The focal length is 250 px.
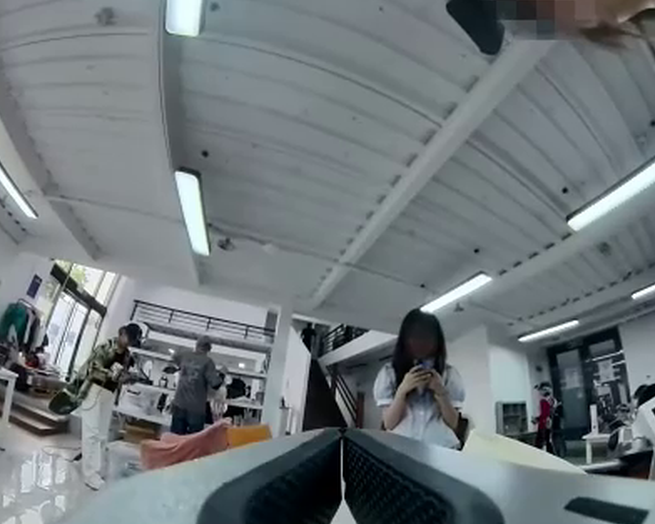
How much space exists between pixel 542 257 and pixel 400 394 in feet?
9.603

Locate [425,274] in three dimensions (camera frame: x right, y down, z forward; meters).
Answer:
(1.344, 0.148, 3.319)

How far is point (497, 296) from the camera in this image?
3.531 meters

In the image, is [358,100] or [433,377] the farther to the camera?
[358,100]

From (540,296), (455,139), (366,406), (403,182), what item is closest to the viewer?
(455,139)

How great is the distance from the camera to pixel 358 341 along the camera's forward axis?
5433mm

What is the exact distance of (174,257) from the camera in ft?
11.658

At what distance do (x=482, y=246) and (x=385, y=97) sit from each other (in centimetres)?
200.5

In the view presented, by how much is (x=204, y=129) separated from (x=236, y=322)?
4877mm

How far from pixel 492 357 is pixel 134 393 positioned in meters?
5.914

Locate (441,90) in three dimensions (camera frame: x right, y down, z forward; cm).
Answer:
(74.2, -117.6, 147.8)

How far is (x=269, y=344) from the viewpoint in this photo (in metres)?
3.573

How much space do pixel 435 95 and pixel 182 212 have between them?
7.370 feet

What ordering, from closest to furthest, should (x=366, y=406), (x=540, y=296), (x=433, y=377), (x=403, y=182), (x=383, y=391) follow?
(x=433, y=377)
(x=383, y=391)
(x=403, y=182)
(x=540, y=296)
(x=366, y=406)

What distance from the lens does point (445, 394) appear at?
95.8cm

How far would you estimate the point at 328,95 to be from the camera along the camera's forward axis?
64.39 inches

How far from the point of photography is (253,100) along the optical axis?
5.552ft

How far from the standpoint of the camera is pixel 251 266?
3.652 m

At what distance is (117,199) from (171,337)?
215.7 centimetres

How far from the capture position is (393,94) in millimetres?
1564

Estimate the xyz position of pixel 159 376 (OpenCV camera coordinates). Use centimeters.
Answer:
(-244.6, 155.6, 298.3)

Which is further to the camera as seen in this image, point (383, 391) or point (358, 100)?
point (358, 100)

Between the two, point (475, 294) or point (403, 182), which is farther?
point (475, 294)
